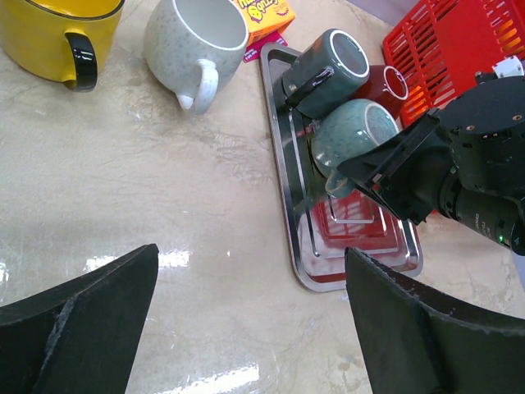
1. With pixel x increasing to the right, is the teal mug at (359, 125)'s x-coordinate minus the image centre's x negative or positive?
Positive.
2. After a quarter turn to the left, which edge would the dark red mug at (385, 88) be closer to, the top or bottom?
Top.
